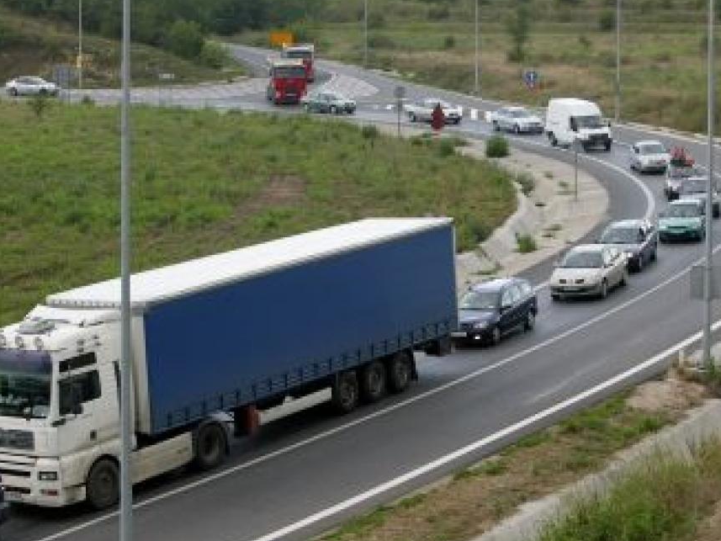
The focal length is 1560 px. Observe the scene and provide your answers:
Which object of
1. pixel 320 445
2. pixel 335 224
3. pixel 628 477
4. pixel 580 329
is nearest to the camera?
pixel 628 477

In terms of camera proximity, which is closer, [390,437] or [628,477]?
[628,477]

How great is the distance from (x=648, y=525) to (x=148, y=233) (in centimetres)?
3018

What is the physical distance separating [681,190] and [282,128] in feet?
78.1

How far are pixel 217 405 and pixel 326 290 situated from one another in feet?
13.2

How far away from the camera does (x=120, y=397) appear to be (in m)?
24.3

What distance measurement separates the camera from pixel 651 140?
76.5 metres

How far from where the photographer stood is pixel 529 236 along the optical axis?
2051 inches

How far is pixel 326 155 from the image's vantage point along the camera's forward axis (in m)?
66.9

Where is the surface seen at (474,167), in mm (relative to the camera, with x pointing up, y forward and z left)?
(4345, 66289, -4804)

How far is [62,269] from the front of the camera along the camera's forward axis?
42743mm

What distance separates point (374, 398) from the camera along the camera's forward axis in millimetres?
32154

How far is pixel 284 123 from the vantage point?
77407mm

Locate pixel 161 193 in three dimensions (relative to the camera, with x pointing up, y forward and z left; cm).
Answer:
(275, 5531, 705)

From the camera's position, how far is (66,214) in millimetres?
49582

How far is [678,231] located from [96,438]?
1176 inches

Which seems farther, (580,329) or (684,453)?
(580,329)

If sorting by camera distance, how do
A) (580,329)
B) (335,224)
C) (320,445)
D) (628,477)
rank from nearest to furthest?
1. (628,477)
2. (320,445)
3. (580,329)
4. (335,224)

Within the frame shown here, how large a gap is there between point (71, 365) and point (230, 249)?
2078 centimetres

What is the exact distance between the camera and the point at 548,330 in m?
39.2

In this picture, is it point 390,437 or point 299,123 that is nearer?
point 390,437

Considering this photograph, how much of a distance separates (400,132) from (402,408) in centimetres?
4681

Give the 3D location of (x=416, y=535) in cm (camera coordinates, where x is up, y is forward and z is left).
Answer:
(-389, 2297, -83)
